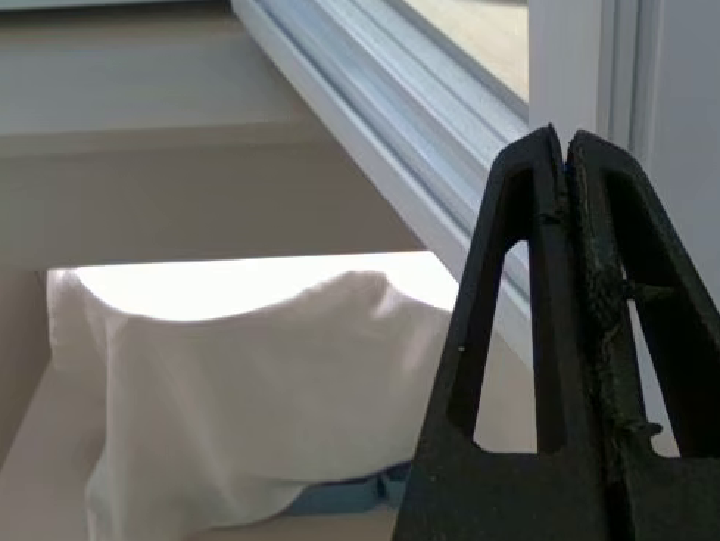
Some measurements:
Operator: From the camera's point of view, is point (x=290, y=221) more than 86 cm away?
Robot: No.
